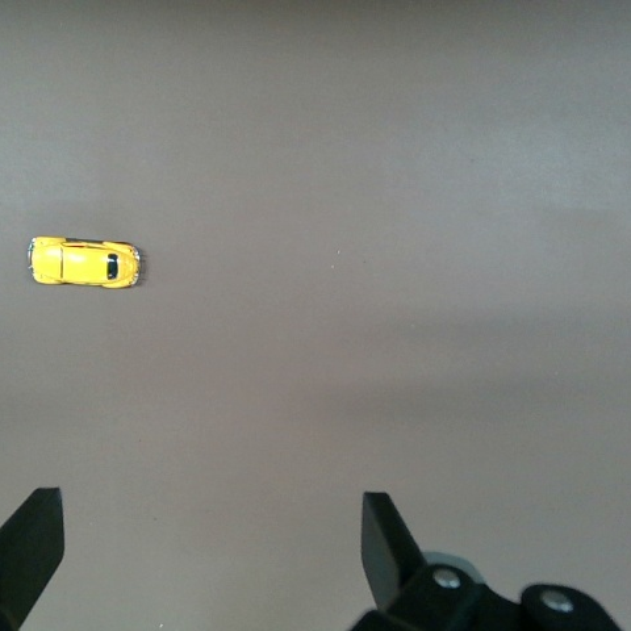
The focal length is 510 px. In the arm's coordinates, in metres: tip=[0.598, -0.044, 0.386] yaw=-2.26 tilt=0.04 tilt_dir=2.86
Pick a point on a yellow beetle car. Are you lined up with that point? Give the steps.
Yellow beetle car: pixel (58, 259)
Going straight down, the gripper lands at: (231, 319)
Offset right in the image: about -0.167 m
Offset up in the image: about 0.066 m
Image right, in the arm's axes = (cos(yaw), sin(yaw)) = (cos(-2.26), sin(-2.26)) = (-0.636, -0.772)
Image up, in the arm's axes = (-sin(yaw), cos(yaw)) = (0.772, -0.636)
Move = offset right * image right + offset up * image up = -0.167 * (-0.636, -0.772) + 0.066 * (0.772, -0.636) = (0.157, 0.087) m
Goal = tip + move = (0.598, -0.044) + (0.157, 0.087) = (0.755, 0.043) m
Length of the move = sqrt(0.157^2 + 0.087^2) = 0.179 m
Lined up (within 0.02 m)? 0.179 >= 0.02, so no
